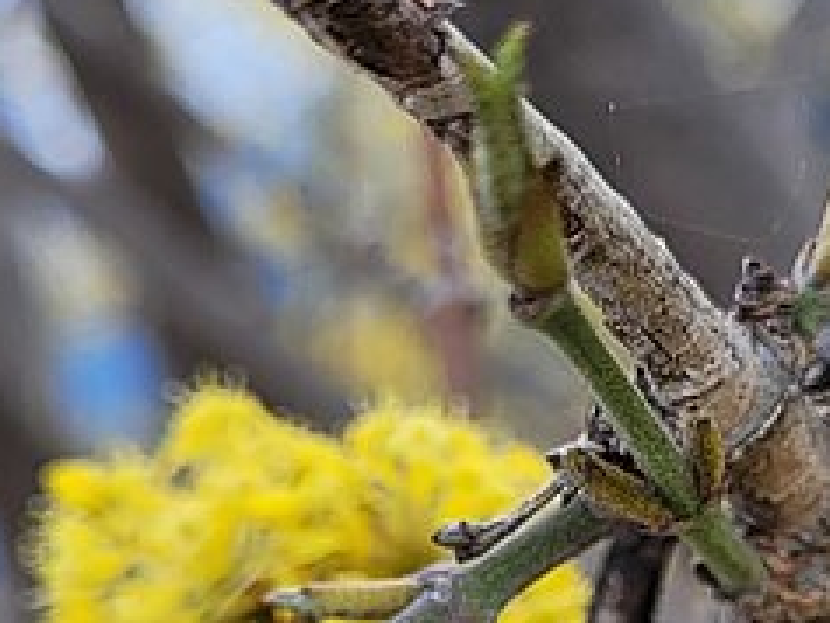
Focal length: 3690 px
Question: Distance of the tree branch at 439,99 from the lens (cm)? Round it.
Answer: It's roughly 13 cm from the lens.

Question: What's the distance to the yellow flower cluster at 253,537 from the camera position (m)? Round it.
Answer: The camera is 0.18 m from the yellow flower cluster at 253,537.

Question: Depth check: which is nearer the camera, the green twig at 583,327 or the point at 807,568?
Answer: The green twig at 583,327 is nearer the lens.

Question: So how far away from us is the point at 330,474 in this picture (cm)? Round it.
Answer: Maybe 18 cm.

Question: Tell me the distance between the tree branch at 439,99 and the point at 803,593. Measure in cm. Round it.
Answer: Roughly 4 cm in a straight line.

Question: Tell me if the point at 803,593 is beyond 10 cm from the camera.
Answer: yes

